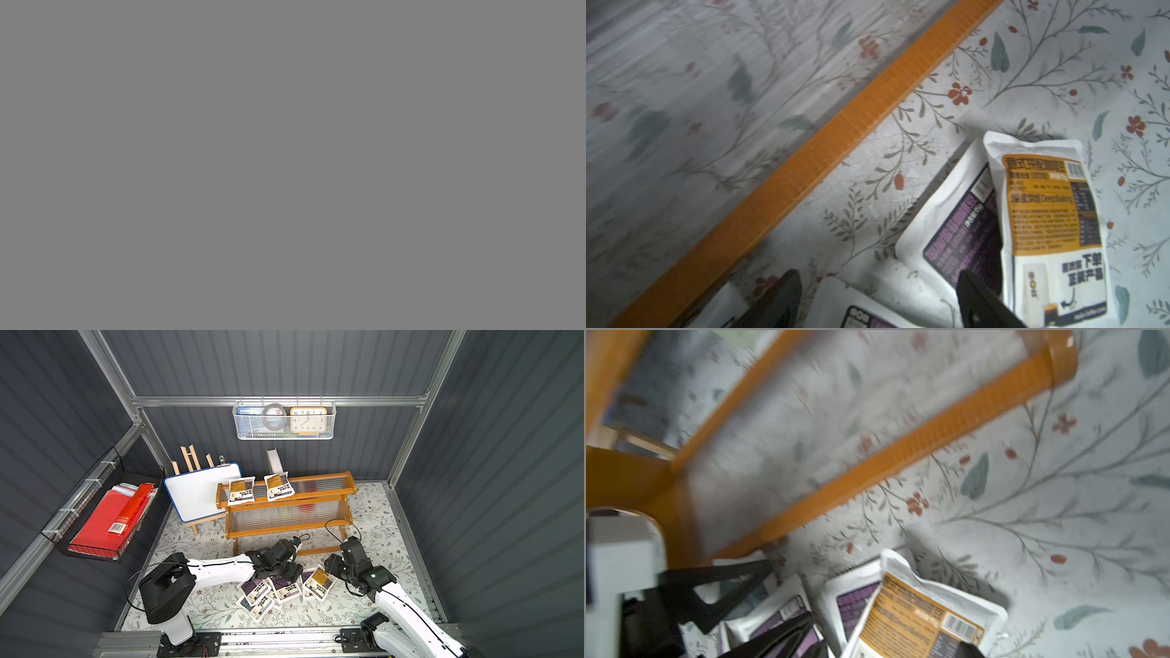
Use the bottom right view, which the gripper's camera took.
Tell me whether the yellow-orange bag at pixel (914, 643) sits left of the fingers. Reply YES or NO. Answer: NO
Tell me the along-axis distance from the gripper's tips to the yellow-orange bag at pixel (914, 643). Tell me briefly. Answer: About 53 mm, forward only.
